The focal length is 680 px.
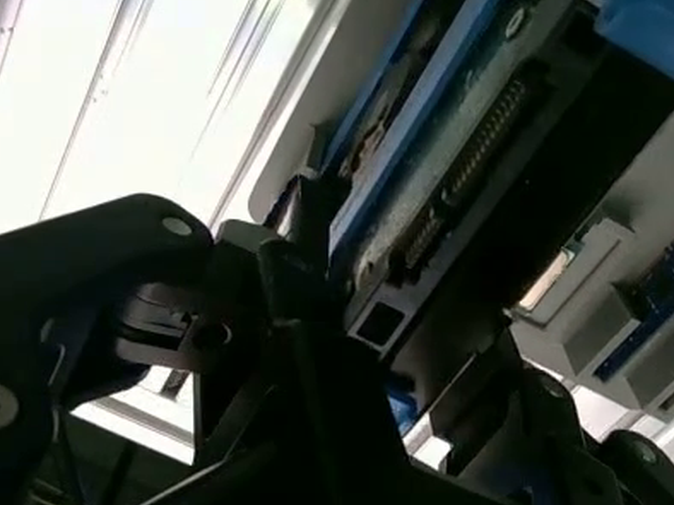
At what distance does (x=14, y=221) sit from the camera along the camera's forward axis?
292 millimetres

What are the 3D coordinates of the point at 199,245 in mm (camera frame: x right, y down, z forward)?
(-21, -1, 104)

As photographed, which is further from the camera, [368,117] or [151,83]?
[151,83]

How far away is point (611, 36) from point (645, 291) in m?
0.210

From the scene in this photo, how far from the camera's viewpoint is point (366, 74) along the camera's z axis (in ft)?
0.801

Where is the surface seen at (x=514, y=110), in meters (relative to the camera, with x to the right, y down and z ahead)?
(0.026, -0.021, 0.101)

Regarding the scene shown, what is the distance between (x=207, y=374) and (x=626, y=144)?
2.82 inches

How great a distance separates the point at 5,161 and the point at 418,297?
22.6 cm

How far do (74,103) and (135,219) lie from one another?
0.184m

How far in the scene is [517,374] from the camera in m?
0.120

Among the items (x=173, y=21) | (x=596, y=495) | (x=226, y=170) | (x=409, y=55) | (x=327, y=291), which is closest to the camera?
(x=596, y=495)

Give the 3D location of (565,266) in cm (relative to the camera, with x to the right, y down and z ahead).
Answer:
(8.9, 0.6, 26.5)

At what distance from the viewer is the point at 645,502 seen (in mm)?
104

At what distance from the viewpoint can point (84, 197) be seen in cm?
28.2

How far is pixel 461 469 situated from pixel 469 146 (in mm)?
56

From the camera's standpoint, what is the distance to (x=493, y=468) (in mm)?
107

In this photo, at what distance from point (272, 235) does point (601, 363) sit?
197mm

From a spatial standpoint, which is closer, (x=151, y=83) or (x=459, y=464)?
(x=459, y=464)

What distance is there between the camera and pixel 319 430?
77mm

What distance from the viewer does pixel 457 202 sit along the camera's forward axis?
0.107 metres

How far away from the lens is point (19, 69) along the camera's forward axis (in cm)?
25.8

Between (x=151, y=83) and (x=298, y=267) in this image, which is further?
(x=151, y=83)

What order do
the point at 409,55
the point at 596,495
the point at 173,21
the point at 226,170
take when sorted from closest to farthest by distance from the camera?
the point at 596,495 → the point at 409,55 → the point at 173,21 → the point at 226,170
